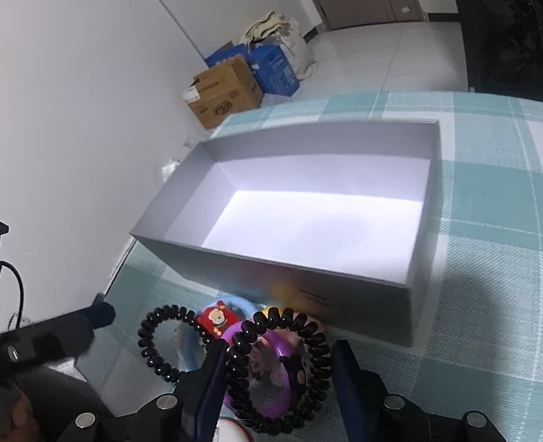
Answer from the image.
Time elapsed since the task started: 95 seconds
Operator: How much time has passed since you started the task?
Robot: 95 seconds
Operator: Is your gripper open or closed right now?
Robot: Your gripper is partly open, with a gap between its two black fingers.
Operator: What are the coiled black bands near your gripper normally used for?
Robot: Tying up hair
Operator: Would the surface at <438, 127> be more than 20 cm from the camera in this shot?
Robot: No
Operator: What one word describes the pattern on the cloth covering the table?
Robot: Checked
